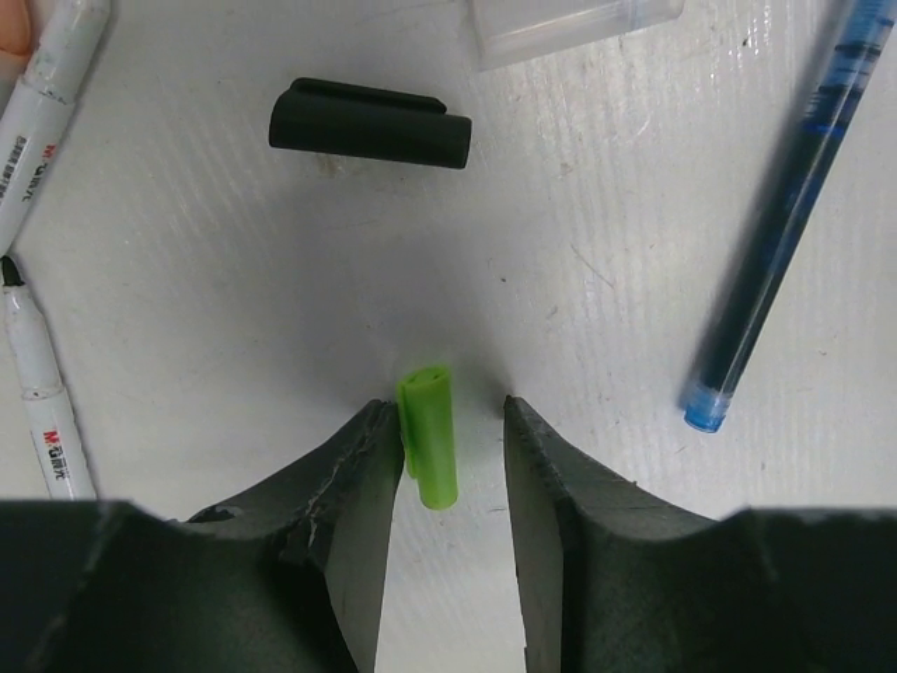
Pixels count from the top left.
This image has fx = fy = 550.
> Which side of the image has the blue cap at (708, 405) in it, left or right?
right
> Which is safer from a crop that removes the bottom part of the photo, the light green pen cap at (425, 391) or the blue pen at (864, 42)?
the blue pen
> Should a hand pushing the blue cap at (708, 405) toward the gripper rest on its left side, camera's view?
no
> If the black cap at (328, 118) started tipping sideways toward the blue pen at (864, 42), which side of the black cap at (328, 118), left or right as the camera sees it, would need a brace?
right
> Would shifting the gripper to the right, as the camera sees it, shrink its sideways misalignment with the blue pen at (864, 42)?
yes
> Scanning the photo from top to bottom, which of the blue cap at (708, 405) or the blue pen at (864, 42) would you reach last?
the blue cap
